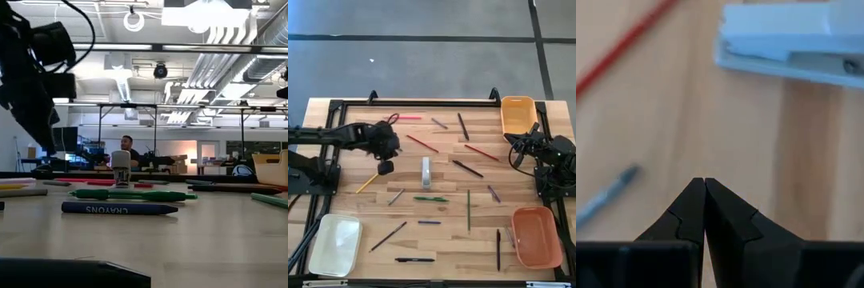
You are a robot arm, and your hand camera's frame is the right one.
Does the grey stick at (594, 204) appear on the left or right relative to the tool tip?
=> left
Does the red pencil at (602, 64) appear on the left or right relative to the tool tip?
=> left
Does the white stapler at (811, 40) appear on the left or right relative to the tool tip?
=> right
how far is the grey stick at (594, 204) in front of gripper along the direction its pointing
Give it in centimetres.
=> about 5.4 cm
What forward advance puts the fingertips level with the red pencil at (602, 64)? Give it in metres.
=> about 0.111 m
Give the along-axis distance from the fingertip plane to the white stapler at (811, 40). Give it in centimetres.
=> about 7.2 cm
